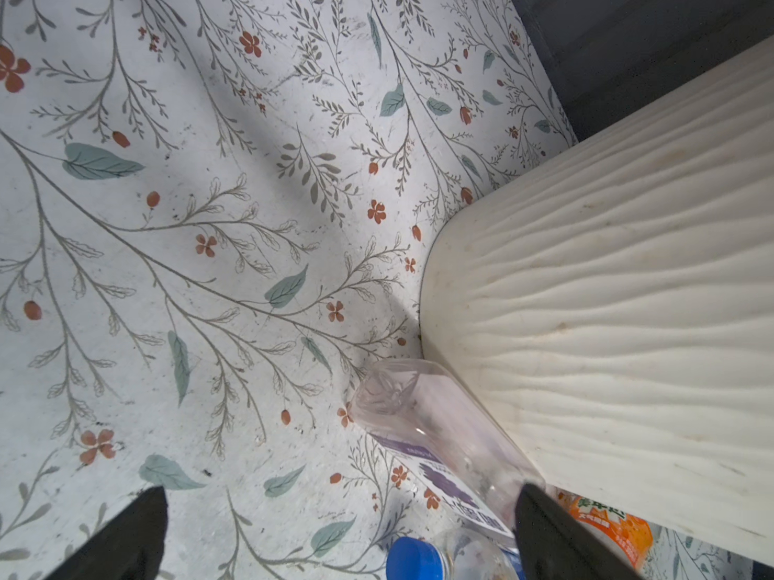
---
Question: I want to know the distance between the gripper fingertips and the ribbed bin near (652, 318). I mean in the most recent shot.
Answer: approximately 142 millimetres

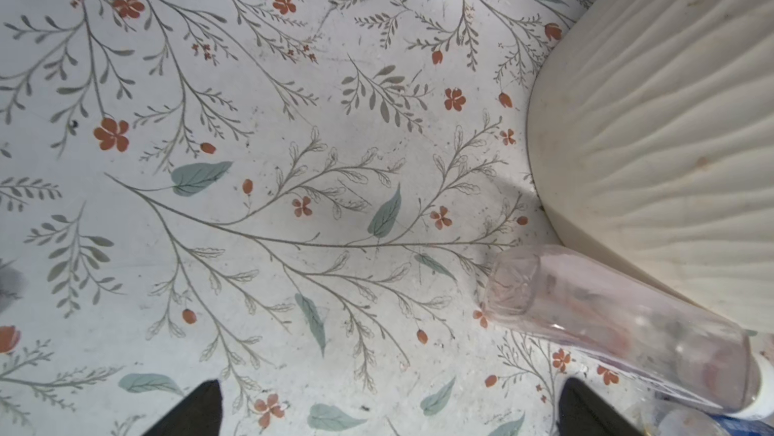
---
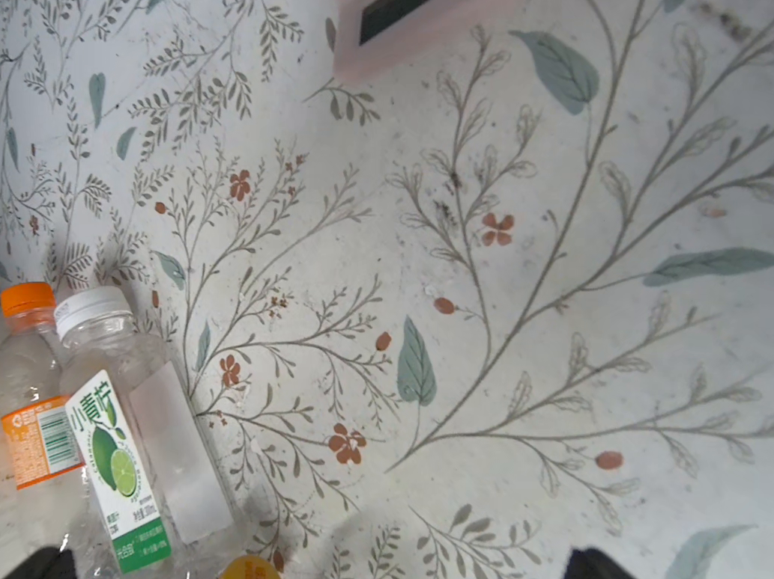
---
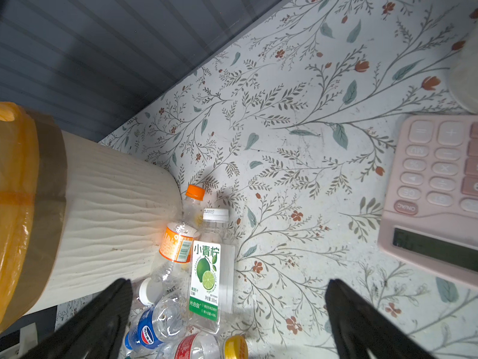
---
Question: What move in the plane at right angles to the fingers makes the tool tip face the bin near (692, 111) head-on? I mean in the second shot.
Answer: right 118 millimetres, up 59 millimetres

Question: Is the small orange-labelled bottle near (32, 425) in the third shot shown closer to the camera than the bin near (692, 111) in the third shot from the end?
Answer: no

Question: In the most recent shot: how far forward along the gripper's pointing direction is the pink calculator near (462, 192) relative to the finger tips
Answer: approximately 90 millimetres

